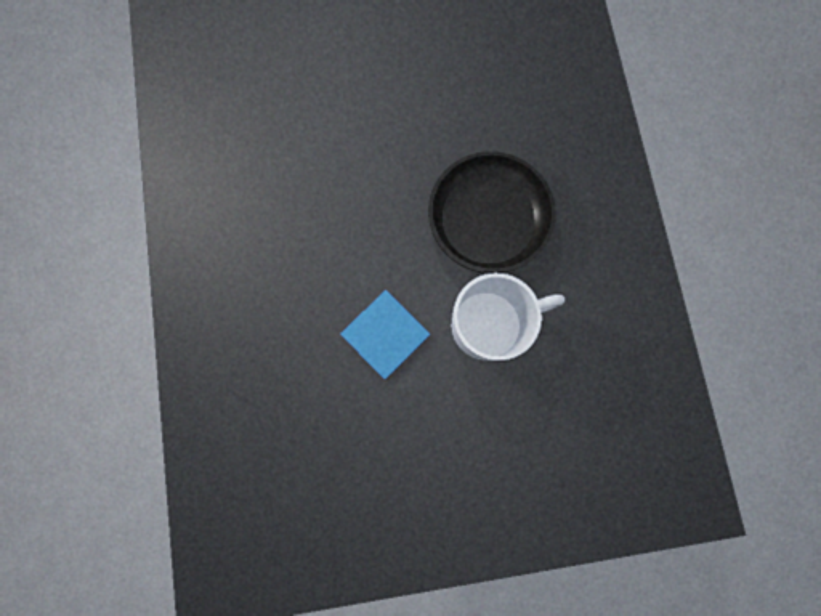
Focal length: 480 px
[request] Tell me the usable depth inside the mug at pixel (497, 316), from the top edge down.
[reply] 67 mm.
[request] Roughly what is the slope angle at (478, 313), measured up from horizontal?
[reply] 0 degrees.
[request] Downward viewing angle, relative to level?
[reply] 81 degrees.
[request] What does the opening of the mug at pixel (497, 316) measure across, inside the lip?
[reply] 77 mm.
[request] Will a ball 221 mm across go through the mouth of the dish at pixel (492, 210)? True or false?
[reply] False.
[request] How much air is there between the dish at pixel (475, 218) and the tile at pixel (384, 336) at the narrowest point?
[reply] 73 mm.
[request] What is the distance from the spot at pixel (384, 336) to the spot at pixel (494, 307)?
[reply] 125 mm.
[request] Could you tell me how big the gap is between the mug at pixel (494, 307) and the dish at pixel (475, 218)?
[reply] 13 mm.
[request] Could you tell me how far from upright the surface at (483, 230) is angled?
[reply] 90 degrees.
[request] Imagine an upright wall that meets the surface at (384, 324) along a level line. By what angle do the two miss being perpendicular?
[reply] 0 degrees.
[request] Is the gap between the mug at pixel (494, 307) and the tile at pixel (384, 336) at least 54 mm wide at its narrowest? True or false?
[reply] False.
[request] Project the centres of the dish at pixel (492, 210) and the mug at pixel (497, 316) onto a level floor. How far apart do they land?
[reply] 121 mm.
